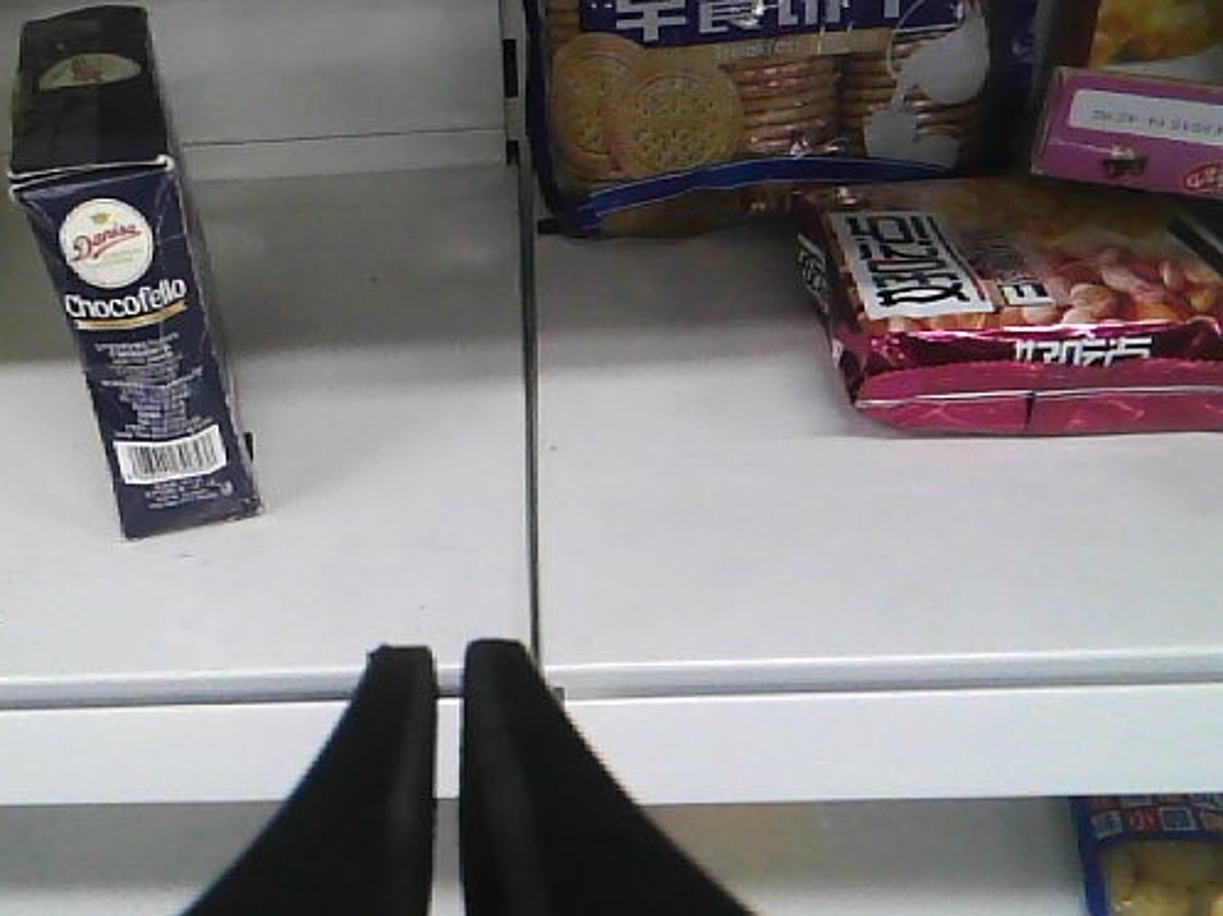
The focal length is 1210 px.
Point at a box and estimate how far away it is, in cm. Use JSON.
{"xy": [99, 187], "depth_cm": 30.9}
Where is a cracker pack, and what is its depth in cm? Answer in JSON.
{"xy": [752, 38], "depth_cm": 45.8}
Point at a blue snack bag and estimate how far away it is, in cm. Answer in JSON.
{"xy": [1153, 850], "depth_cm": 54.5}
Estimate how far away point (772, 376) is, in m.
0.409
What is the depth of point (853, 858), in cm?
59.0
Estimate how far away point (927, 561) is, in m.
0.324
